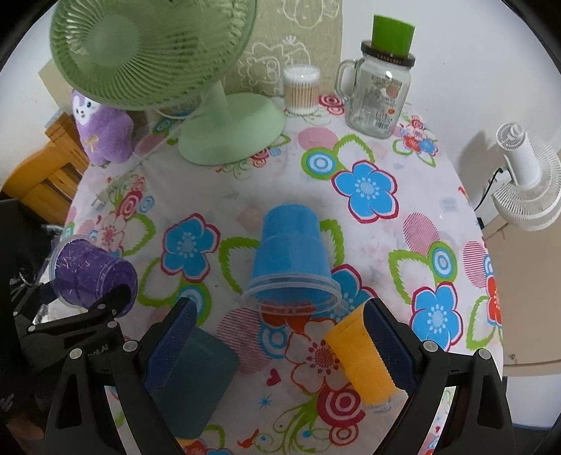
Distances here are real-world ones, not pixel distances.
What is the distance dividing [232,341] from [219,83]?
12.14 inches

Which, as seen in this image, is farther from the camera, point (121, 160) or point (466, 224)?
point (121, 160)

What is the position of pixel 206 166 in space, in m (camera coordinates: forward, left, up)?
(0.285, 0.103, 0.086)

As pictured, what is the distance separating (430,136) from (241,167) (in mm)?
330

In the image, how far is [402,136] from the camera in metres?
0.294

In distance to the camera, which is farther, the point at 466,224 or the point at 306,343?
the point at 466,224

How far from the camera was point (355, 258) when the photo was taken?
212 mm

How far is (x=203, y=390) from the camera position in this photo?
0.126 meters

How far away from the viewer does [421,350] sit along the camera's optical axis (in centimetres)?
6.2

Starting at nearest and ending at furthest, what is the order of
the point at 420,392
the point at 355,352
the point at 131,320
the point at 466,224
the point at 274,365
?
the point at 420,392
the point at 355,352
the point at 274,365
the point at 131,320
the point at 466,224

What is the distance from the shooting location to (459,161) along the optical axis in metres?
0.504

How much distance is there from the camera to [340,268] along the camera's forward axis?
20.9 centimetres

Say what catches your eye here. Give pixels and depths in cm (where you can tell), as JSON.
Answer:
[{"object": "blue cup", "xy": [291, 255], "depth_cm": 15.0}, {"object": "green desk fan", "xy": [224, 132], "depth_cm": 28.6}, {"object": "teal cup", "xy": [192, 376], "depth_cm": 12.8}, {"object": "yellow cup", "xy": [363, 358], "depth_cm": 12.6}, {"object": "glass mug jar", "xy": [381, 93]}, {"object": "cotton swab jar", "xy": [301, 90], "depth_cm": 28.2}]

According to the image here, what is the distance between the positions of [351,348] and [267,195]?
18.5 cm

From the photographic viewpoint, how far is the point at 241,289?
0.206 m

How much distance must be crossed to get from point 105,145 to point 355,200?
416mm

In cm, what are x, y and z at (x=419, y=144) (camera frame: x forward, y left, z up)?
(28.6, -22.6, 13.9)

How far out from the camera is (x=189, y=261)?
0.223 m
